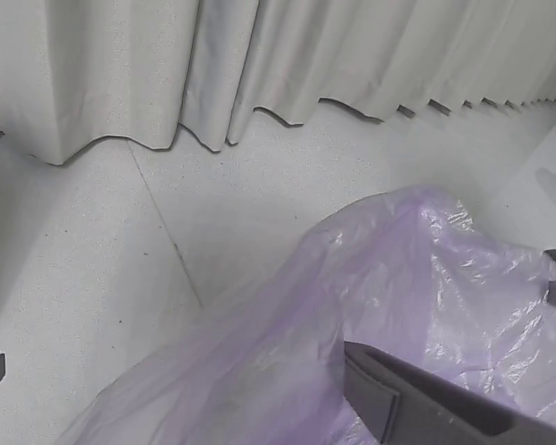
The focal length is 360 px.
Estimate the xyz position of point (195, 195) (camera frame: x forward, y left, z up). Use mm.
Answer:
(549, 128, 41)

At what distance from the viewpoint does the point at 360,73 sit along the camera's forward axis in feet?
2.593

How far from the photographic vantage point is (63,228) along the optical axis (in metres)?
0.422

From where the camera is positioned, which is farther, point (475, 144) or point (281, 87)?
point (475, 144)

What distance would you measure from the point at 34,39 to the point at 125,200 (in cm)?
26.4

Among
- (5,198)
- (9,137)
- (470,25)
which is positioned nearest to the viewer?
(5,198)

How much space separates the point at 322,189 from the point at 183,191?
0.261 meters

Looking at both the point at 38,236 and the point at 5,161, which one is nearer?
the point at 38,236

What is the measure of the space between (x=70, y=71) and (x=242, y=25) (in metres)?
0.241

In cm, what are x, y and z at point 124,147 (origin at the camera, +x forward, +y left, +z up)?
(55.6, 25.7, 12.7)

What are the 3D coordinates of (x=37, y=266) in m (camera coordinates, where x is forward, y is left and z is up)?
(0.375, 0.293, -0.064)

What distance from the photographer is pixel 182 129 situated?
0.636 m

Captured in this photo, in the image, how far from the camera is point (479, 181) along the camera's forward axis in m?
0.933

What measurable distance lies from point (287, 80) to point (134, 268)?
0.470 m

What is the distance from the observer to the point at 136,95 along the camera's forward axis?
0.483 m

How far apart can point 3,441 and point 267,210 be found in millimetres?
477

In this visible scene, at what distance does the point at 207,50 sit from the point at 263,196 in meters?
0.253

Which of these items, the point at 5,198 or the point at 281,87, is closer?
the point at 5,198

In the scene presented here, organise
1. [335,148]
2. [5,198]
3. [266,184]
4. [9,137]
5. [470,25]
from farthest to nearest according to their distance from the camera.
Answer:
[470,25] → [335,148] → [266,184] → [9,137] → [5,198]

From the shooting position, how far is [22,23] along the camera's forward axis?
11.81 inches

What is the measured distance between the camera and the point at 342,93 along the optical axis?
0.830 meters

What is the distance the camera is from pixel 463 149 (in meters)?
1.020

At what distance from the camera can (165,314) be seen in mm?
414
